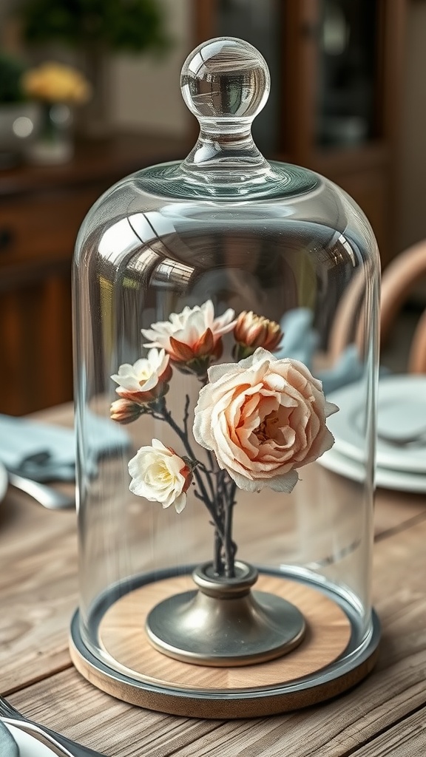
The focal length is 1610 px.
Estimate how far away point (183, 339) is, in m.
0.965
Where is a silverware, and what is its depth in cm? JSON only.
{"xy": [41, 493], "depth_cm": 121.0}
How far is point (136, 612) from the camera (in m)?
1.012
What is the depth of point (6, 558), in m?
1.118
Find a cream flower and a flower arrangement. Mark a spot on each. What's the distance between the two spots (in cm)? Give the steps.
Cream flower: at (263, 420), depth ≈ 89.2 cm
Flower arrangement: at (226, 416), depth ≈ 88.9 cm
Gap in the image plane ≈ 2.0 cm
Depth gap = 89.2 − 88.9 = 0.3 cm
Distance = √(gap in the image plane² + depth gap²) = √(2.0² + 0.3²) = 2.0 cm
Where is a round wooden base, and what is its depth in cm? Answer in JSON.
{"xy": [222, 685], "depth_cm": 92.4}
